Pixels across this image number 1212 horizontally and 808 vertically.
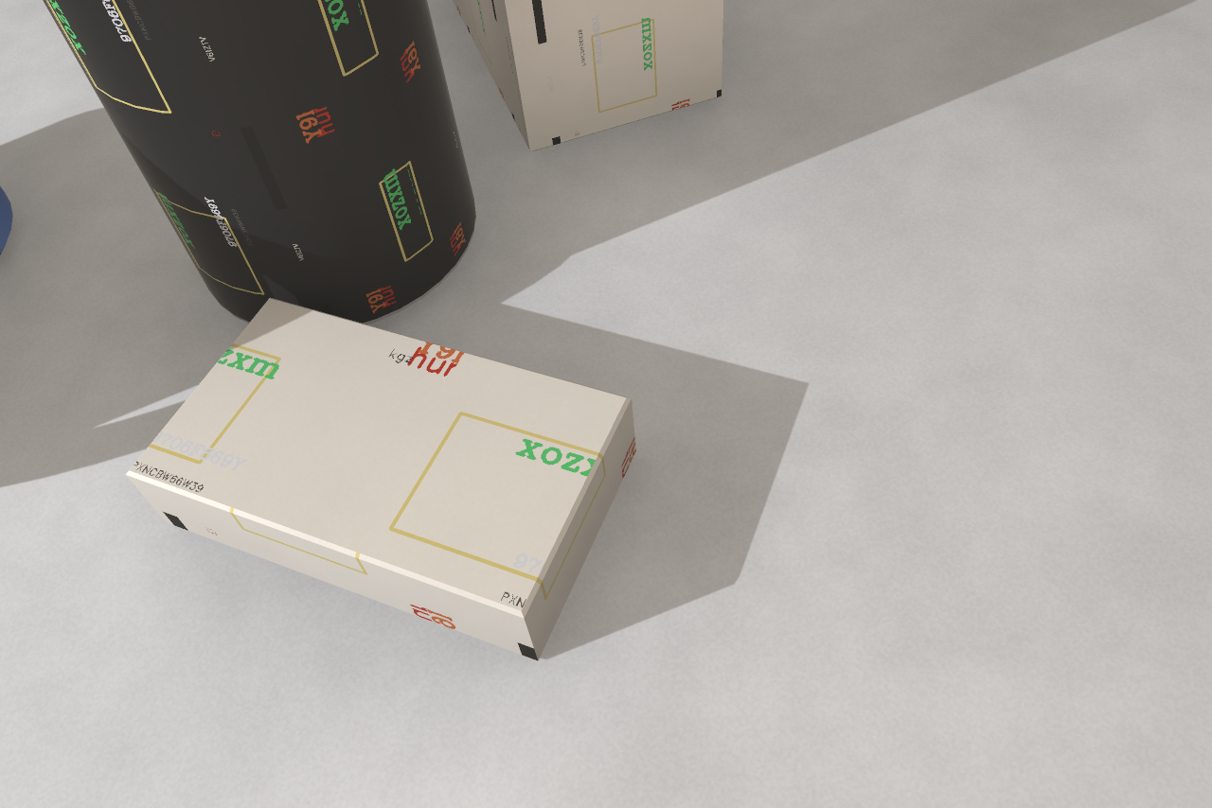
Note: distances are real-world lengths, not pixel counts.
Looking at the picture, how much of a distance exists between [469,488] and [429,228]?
76mm

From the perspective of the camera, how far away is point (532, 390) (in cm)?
20.2

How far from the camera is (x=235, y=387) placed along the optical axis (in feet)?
0.686

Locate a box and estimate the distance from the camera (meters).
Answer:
(396, 470), 0.193 meters

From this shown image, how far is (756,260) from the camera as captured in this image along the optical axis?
0.818 ft

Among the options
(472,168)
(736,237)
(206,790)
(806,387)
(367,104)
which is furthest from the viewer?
(472,168)

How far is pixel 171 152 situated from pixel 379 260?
0.162 ft

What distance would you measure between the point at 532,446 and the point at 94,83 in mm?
115

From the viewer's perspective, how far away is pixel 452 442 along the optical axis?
0.642 ft

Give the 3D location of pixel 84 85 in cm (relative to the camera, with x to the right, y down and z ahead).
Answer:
(-17.3, -10.6, 32.2)

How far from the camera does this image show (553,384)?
0.203 m

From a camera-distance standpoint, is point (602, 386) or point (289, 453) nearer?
point (289, 453)

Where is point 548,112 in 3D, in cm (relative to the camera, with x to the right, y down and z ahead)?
(-1.6, -8.2, 27.4)

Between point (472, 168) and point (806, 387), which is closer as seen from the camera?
point (806, 387)

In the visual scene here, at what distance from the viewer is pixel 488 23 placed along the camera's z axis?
280mm

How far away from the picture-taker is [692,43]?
0.274 m

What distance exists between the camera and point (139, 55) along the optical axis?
0.589 ft

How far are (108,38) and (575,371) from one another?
116 millimetres
